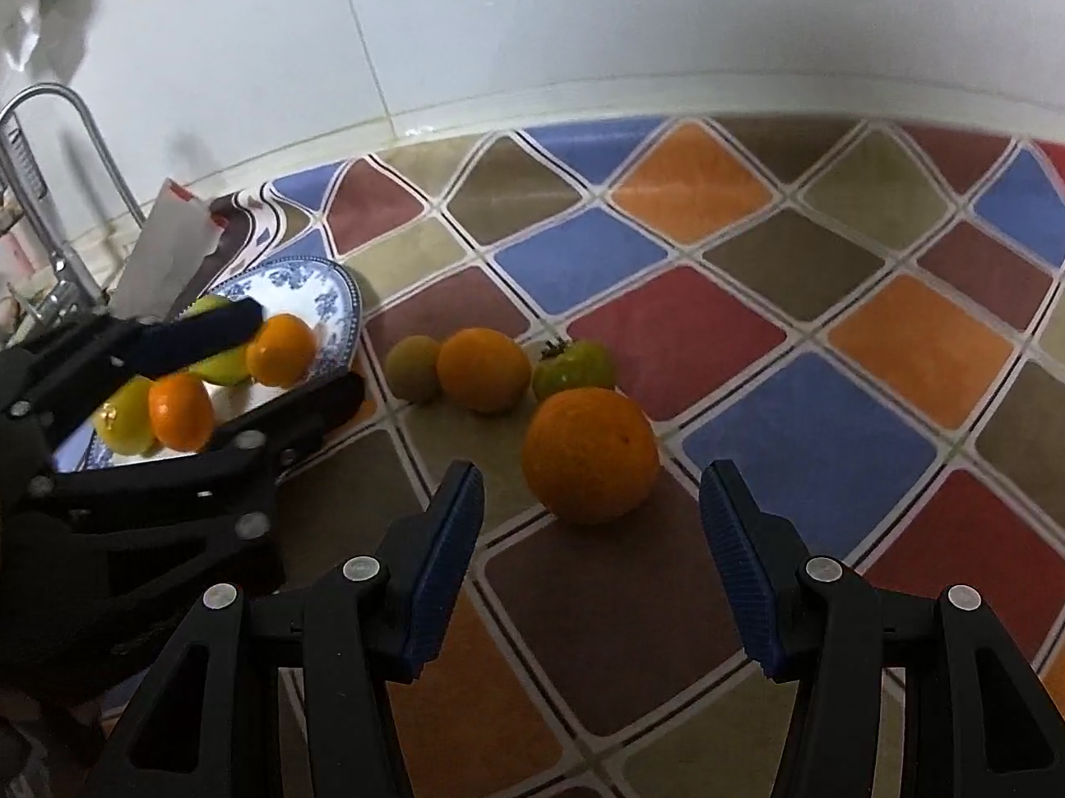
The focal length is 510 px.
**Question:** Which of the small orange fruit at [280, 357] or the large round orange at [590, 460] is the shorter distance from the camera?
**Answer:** the large round orange

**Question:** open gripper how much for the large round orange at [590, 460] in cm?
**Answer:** 3.9 centimetres

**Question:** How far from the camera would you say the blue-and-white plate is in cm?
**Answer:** 27.0 centimetres

